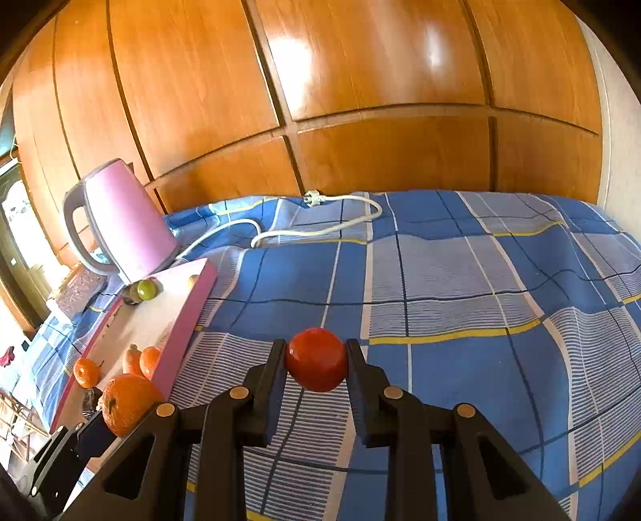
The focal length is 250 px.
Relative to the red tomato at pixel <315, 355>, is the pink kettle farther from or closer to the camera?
Farther
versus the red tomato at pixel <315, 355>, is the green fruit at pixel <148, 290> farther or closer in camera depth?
Farther
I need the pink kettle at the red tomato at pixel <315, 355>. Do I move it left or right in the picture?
Right
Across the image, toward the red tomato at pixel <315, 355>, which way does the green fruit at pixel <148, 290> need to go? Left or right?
Right
